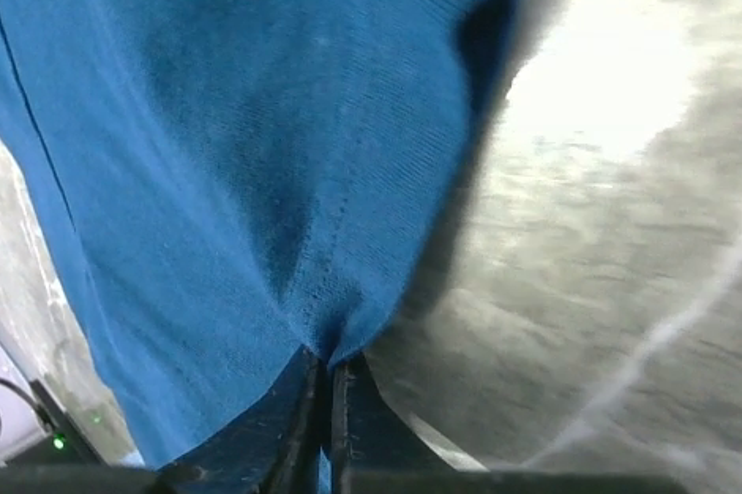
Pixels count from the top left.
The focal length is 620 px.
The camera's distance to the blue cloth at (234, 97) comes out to 4.9 in.
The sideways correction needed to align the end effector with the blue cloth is 0.7 in to the left.
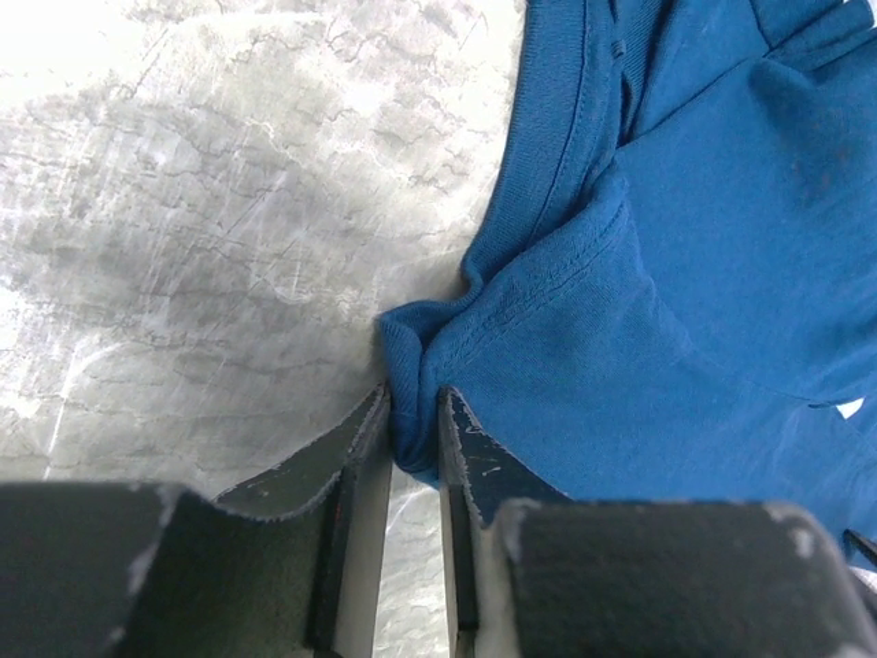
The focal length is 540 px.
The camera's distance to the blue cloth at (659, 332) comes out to 7.7 in.
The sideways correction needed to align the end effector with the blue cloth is 3.4 in to the right.
